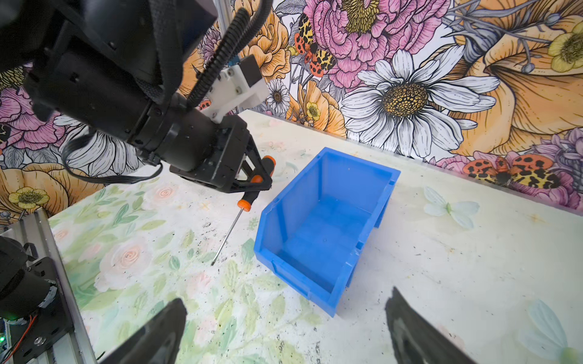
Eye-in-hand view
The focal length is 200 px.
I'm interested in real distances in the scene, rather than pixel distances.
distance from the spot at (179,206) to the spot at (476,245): 63.8 centimeters
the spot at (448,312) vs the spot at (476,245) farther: The spot at (476,245)
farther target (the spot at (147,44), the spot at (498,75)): The spot at (498,75)
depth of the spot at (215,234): 44.4 centimeters
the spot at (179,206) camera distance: 51.7 centimeters
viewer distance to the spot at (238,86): 22.0 centimeters
